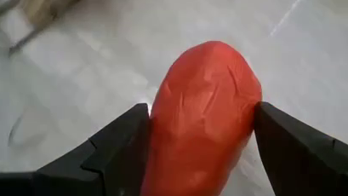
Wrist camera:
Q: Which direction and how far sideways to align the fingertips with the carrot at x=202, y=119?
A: left by 0.1 centimeters
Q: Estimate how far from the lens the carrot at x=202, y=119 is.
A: about 9.8 centimeters
